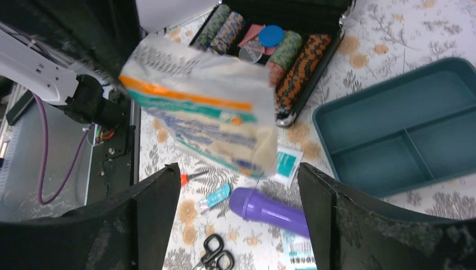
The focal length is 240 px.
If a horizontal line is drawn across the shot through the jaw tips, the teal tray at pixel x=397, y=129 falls above it.
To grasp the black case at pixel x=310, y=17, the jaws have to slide right.
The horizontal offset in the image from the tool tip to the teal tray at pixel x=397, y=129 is 22.9cm to the right.
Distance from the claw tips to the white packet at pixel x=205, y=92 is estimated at 6.0cm.
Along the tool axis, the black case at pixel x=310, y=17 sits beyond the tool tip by 36.0cm.
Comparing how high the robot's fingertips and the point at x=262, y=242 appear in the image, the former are higher.
